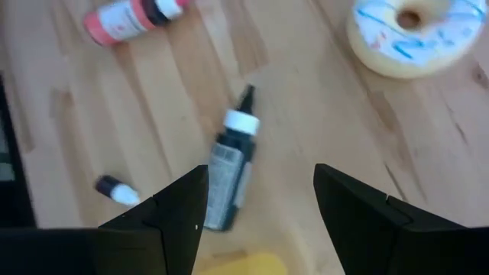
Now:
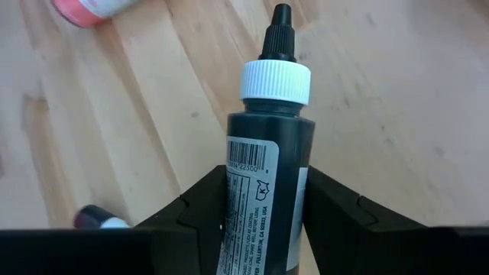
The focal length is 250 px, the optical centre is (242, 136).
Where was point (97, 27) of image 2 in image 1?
[115, 46]
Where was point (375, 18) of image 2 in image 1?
[299, 70]
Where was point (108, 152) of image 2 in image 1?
[119, 139]
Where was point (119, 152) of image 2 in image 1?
[128, 139]
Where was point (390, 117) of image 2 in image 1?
[301, 131]
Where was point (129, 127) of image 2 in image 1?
[136, 122]
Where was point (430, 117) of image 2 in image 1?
[322, 133]
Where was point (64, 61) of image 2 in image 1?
[87, 68]
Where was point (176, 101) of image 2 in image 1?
[171, 108]
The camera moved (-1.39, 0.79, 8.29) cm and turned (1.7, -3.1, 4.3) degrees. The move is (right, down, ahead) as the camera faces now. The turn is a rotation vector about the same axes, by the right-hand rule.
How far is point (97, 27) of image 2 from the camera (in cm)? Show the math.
Same point in image 1: (115, 46)
Lens distortion: small
Corrected for the turn = (115, 46) rotated by (-1.7, 3.1, -4.3) degrees = (127, 65)
Parallax in y = 65 - 27 = 38 px
Pixels from centre = 65 - 136 = -71 px
Depth = (focal length · move down - pixels from centre · move ahead) / parallax = (250 · 0.79 - (-71) · 8.29) / 38 = (197.5 - (-588.59)) / 38 = 786.09 / 38 = 20.7 cm
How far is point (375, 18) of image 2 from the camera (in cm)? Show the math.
Same point in image 1: (299, 70)
Lens distortion: small
Corrected for the turn = (299, 70) rotated by (-1.7, 3.1, -4.3) degrees = (308, 72)
Parallax in x = 308 - 375 = -67 px
Pixels from centre = 308 - 242 = 66 px
Depth = (focal length · move right - pixels from centre · move ahead) / parallax = (250 · (-1.39) - 66 · 8.29) / (-67) = (-347.5 - 547.14) / (-67) = -894.64 / (-67) = 13.4 cm
